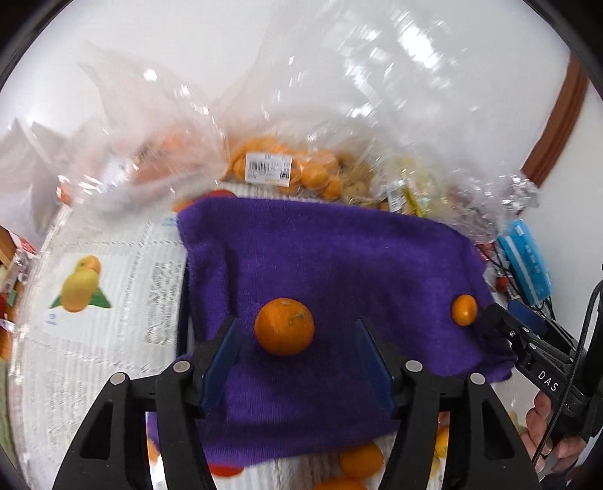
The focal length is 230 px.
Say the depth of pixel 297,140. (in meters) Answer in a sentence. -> From where the picture was taken, pixel 297,140 is about 0.22 m away.
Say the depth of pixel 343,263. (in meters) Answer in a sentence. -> From where the picture was taken, pixel 343,263 is about 0.23 m away.
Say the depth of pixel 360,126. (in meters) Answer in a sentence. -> From where the picture was taken, pixel 360,126 is about 0.22 m away.
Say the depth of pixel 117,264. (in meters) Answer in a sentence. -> From where the picture was taken, pixel 117,264 is about 0.18 m away.
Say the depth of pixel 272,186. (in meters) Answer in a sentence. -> From where the picture was taken, pixel 272,186 is about 0.26 m away.
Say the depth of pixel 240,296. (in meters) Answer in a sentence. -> From where the picture was taken, pixel 240,296 is about 0.19 m away.
